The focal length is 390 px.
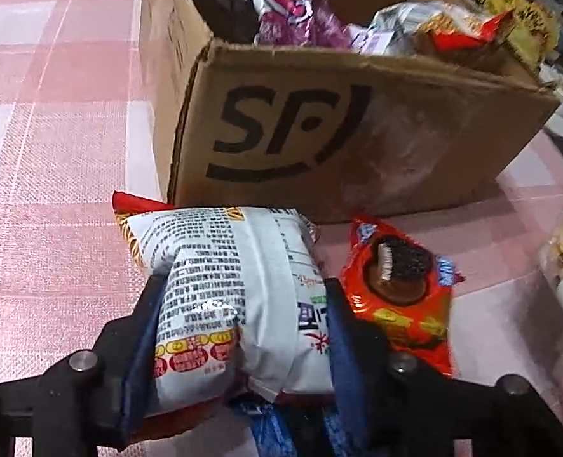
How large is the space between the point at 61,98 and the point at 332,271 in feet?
0.671

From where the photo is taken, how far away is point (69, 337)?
14.8cm

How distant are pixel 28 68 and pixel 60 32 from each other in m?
0.059

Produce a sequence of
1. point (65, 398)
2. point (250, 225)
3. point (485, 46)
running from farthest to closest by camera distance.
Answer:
point (485, 46), point (250, 225), point (65, 398)

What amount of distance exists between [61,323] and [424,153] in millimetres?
192

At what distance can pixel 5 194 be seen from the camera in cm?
17.4

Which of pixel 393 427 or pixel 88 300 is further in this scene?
pixel 88 300

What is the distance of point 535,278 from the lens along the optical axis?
252 millimetres

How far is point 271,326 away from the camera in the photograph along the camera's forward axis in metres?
0.107

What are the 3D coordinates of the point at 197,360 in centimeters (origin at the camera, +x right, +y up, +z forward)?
(-2.0, -3.3, 9.2)

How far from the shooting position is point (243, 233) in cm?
12.8

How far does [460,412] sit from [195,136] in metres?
0.118

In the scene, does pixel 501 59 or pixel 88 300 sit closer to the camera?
pixel 88 300

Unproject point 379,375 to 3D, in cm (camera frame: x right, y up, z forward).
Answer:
(2.1, -3.2, 7.9)

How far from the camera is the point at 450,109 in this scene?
168 mm

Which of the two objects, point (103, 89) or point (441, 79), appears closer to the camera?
point (441, 79)

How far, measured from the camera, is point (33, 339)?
14.2 centimetres

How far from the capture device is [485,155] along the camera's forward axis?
219 mm

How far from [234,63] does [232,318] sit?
75 millimetres

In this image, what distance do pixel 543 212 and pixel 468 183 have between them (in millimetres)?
132

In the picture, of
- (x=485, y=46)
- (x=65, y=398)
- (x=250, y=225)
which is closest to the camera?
(x=65, y=398)

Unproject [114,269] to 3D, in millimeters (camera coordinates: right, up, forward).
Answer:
(-78, -20, 172)

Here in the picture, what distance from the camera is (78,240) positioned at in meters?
0.175
